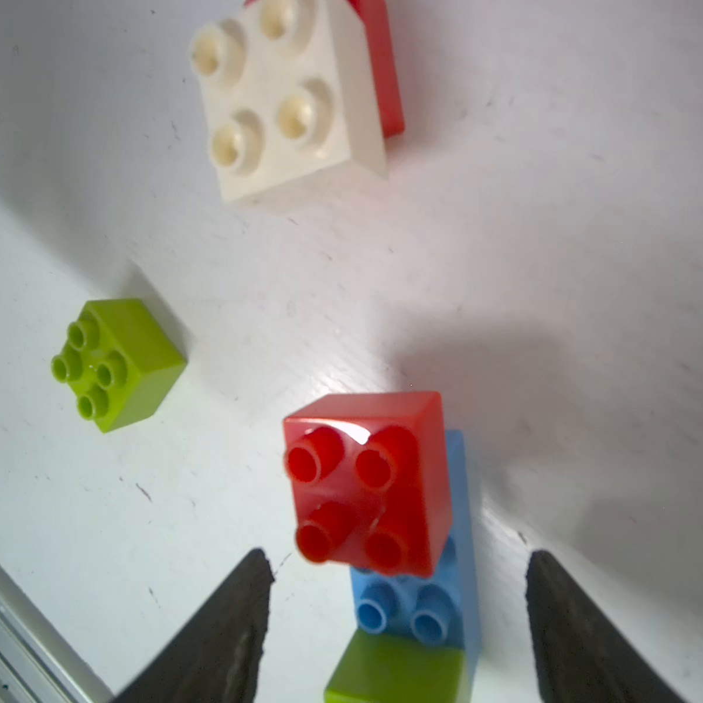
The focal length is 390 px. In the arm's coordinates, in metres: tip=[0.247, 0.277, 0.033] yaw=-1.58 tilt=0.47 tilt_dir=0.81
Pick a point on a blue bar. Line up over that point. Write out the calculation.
Blue bar: at (398, 608)
Spot straight below the gripper: (422, 512)
Error right in the image ≈ 0.000 m
Error up in the image ≈ -0.014 m
Image right, in the arm's axes = (cos(yaw), sin(yaw)) = (cos(-1.58), sin(-1.58)) = (-0.009, -1.000)
Image up, in the arm's axes = (-sin(yaw), cos(yaw)) = (1.000, -0.009)
Move = error right × image right + error up × image up = 0.000 × (-0.009, -1.000) + (-0.014) × (1.000, -0.009) = (-0.014, 0.000) m
New position = tip + move = (0.247, 0.277) + (-0.014, 0.000) = (0.233, 0.277) m
Length of the move = √((-0.014)² + 0.000²) = 0.014 m
Lined up before the move (within 0.02 m)? 0.014 < 0.02, so yes
